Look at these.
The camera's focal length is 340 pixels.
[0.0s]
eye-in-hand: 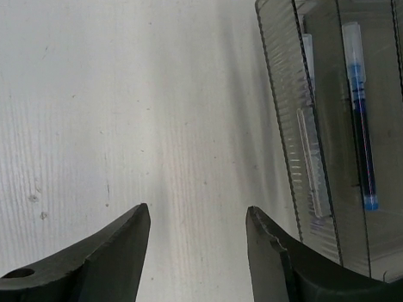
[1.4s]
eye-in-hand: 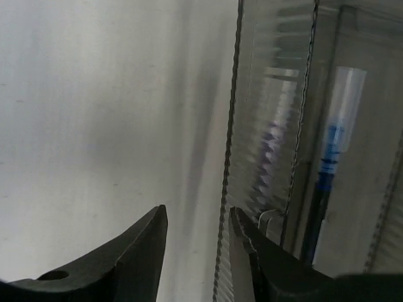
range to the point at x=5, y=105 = 0.175 metres.
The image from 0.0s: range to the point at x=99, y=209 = 0.271 metres.
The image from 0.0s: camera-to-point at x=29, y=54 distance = 0.264 metres.
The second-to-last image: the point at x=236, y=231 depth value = 0.297 metres.
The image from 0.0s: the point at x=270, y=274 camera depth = 0.086 metres.
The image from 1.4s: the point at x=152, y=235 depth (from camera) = 0.118 metres.
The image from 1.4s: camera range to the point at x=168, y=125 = 0.213 metres.
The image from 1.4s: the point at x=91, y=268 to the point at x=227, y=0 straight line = 0.180 metres.
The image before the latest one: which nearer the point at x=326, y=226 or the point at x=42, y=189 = The point at x=326, y=226.
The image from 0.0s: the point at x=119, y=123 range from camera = 0.277 metres.
